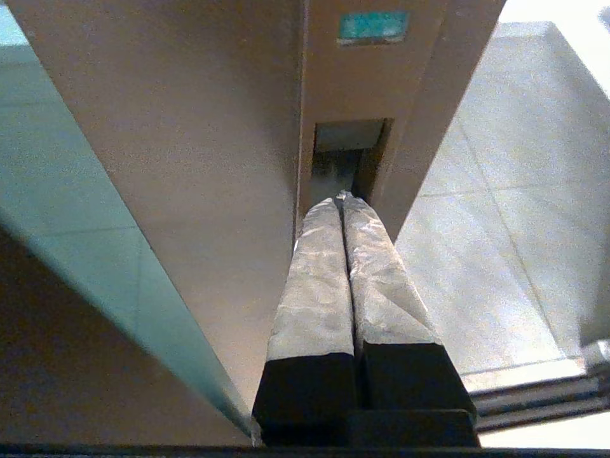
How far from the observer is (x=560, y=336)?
4.119 feet

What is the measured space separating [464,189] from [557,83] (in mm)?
727

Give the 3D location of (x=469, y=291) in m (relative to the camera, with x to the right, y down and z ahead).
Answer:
(0.529, 0.199, 1.323)

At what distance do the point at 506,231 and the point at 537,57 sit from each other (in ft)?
3.00

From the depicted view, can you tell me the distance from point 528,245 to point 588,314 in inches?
10.85

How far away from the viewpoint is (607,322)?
1274 mm

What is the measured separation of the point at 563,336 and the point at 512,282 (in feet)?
0.70

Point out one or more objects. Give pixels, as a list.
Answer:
- stile [201,126]

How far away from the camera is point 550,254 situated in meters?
1.38

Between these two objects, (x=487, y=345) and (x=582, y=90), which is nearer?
(x=487, y=345)

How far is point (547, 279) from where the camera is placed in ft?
4.40

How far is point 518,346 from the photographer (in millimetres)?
1241

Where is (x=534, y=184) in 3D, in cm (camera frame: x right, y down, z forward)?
(84.4, -16.3, 151.2)

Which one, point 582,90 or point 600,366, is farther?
point 582,90

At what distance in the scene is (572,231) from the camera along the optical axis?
1.42 m

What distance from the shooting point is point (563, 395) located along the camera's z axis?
3.694ft

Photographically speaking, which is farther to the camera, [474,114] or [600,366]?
[474,114]

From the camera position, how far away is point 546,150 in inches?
62.44
